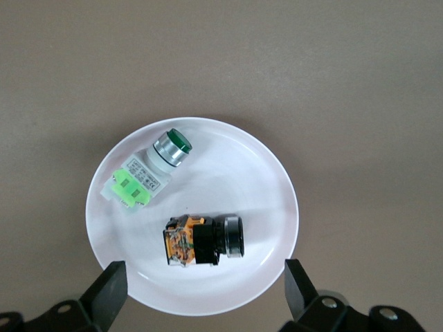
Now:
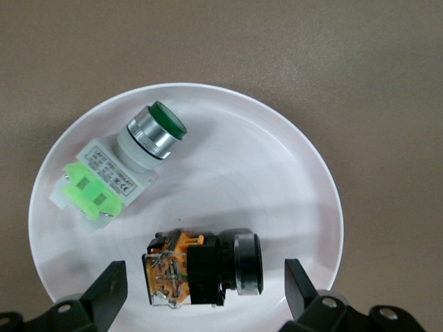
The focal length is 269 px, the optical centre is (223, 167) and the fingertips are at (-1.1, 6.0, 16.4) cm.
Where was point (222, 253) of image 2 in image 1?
[216, 229]
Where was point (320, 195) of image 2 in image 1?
[283, 190]
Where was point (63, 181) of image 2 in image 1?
[110, 181]
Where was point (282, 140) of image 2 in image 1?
[256, 153]
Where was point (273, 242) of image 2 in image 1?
[251, 222]
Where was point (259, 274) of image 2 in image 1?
[241, 243]
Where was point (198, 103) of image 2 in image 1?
[200, 128]
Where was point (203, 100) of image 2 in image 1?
[203, 127]
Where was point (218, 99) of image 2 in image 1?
[213, 126]
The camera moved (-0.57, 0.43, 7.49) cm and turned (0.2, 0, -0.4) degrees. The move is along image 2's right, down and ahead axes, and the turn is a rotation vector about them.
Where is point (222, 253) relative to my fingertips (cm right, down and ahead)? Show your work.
In image 1: (216, 229)
Lens distortion: small
Corrected for the turn = (216, 229) rotated by (-0.2, 0, 0.4) degrees = (216, 230)
Parallax in y = 230 - 253 = -23 px
Pixels from centre = 230 - 167 = 63 px
Depth = (focal length * move down - pixels from centre * move ahead) / parallax = (269 * 0.43 - 63 * 7.49) / (-23) = (115.67 - 471.87) / (-23) = -356.2 / (-23) = 15.5 cm
Right of the camera = (x - centre x) * depth / focal length = (222 - 223) * 15.5 / 269 = -0.1 cm
Down from the camera = (y - centre y) * depth / focal length = (253 - 167) * 15.5 / 269 = 5.0 cm
From the fingertips = (right, down, depth) - fingertips = (-0.1, 5.0, 15.5) - (-1.1, 6.0, 16.4) = (1.0, -1.0, -0.9) cm
If I closed now, would that point be between the fingertips? maybe
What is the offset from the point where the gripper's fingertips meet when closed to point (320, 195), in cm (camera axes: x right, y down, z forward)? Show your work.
In image 1: (283, 190)
Lens distortion: small
Corrected for the turn = (283, 190) rotated by (-0.2, 0, 0.4) degrees = (283, 191)
Parallax in x = 283 - 320 = -37 px
Pixels from centre = 283 - 223 = 60 px
Depth = (focal length * move right - pixels from centre * move ahead) / parallax = (269 * (-0.57) - 60 * 7.49) / (-37) = (-153.33 - 449.4) / (-37) = -602.73 / (-37) = 16.3 cm
Right of the camera = (x - centre x) * depth / focal length = (320 - 223) * 16.3 / 269 = 5.9 cm
Down from the camera = (y - centre y) * depth / focal length = (195 - 167) * 16.3 / 269 = 1.7 cm
From the fingertips = (right, down, depth) - fingertips = (5.9, 1.7, 16.3) - (-1.1, 6.0, 16.4) = (7.0, -4.3, -0.1) cm
If I closed now, would that point be between the fingertips? no
